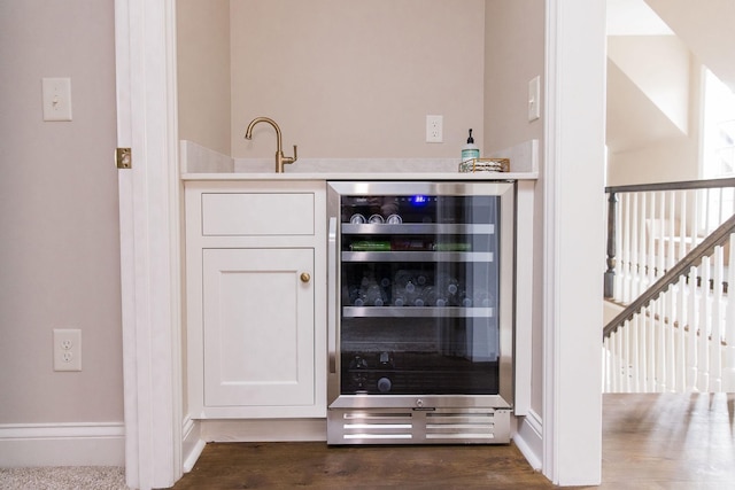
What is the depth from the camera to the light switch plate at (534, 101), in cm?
161.4
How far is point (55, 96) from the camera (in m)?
1.560
